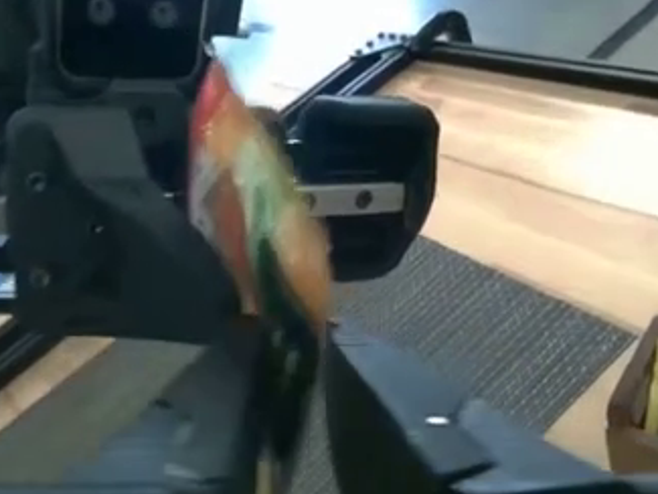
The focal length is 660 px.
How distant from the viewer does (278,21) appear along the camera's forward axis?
3357 mm

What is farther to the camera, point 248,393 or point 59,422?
point 59,422

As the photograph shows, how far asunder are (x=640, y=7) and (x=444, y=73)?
203.5cm

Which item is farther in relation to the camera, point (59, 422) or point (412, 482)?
point (59, 422)

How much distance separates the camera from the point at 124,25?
186 mm

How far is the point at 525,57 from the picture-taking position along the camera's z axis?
0.73 metres

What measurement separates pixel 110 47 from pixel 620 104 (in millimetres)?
561

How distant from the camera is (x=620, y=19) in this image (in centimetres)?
243.9

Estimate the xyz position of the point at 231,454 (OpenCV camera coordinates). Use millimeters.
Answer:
(-9, 20, 63)

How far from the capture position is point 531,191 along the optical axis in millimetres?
592

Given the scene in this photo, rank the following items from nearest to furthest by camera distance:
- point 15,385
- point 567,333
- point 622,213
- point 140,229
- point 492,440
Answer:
point 492,440 → point 140,229 → point 567,333 → point 622,213 → point 15,385

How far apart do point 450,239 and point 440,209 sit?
0.141ft

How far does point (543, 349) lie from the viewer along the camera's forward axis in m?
0.47

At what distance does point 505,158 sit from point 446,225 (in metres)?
0.10

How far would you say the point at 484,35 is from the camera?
2.69m

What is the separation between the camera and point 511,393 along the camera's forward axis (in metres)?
0.45

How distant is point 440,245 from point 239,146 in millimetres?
483

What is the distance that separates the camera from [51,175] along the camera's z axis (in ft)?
0.49

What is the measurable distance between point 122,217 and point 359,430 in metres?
0.07

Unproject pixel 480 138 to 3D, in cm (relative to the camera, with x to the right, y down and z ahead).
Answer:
(14.5, -10.6, 67.1)

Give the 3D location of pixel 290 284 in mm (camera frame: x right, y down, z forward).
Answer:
(-6, 6, 98)

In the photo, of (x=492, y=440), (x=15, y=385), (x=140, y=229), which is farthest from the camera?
(x=15, y=385)

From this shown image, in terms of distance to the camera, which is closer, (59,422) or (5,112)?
(5,112)
